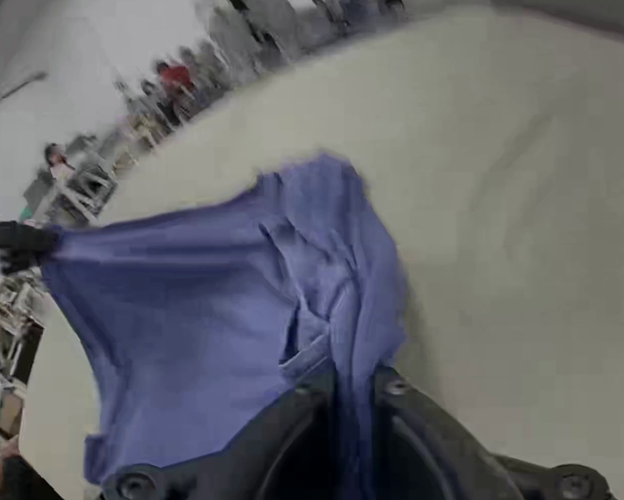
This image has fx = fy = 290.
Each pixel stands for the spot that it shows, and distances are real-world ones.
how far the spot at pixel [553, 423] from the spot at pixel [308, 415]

185 millimeters

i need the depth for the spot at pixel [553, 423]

126 millimeters

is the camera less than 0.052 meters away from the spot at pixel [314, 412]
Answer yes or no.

no

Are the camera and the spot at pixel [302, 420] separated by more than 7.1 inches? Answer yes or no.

no

